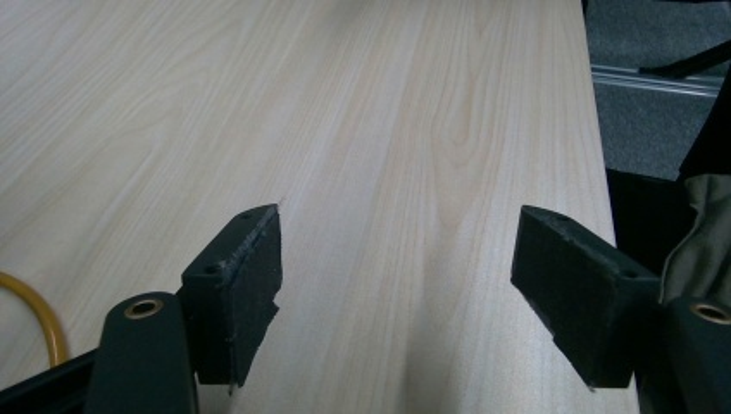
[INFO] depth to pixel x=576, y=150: 19.0cm.
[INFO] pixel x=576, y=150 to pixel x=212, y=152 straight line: 18.9cm.
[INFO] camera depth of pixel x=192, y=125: 21.1cm.
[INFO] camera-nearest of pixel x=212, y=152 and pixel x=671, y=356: Pixel x=671, y=356.
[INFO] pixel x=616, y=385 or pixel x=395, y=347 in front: Pixel x=616, y=385.
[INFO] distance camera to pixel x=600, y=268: 7.1cm.
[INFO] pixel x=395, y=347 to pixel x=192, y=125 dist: 16.4cm.
